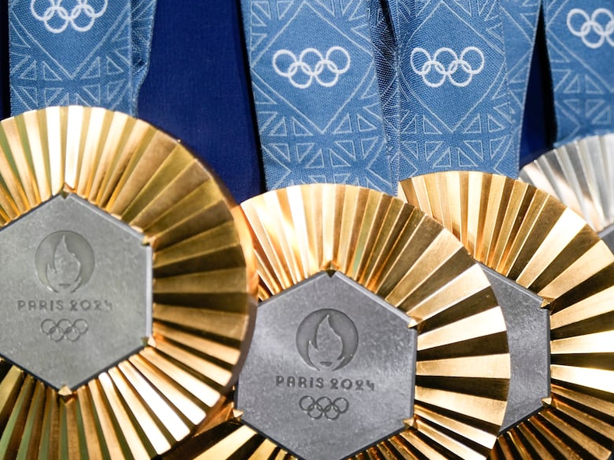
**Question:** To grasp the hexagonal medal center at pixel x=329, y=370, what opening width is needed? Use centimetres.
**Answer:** 4.0 centimetres

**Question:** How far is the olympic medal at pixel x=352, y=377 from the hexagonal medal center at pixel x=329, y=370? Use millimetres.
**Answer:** 6 millimetres

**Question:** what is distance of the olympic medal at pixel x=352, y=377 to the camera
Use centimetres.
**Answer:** 27.7 centimetres

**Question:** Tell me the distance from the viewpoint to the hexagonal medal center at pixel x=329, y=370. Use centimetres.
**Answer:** 27.7 centimetres

